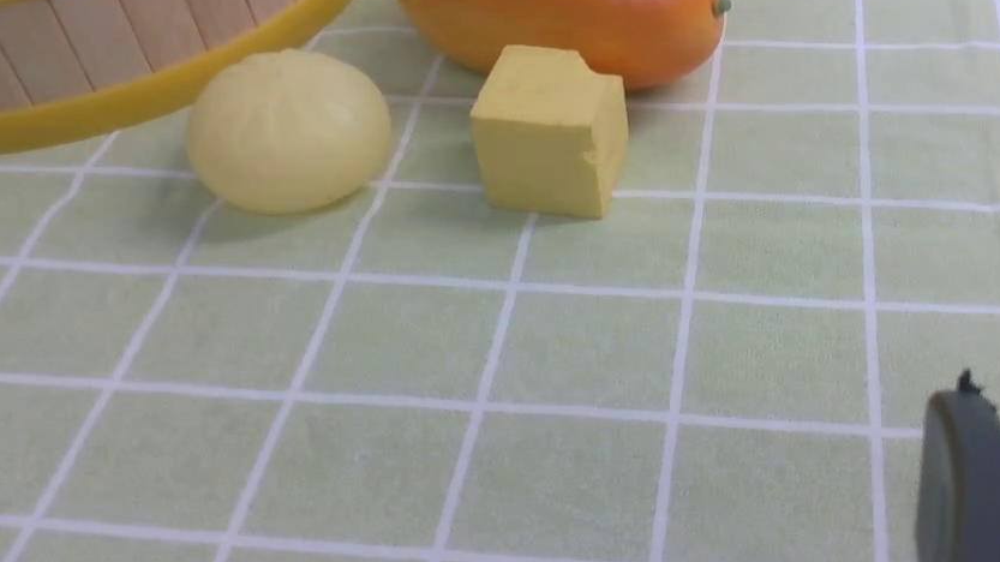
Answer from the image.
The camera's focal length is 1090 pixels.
The yellow bun appears at a camera distance of 12.0 inches.
The yellow bun is approximately 2.2 inches in width.
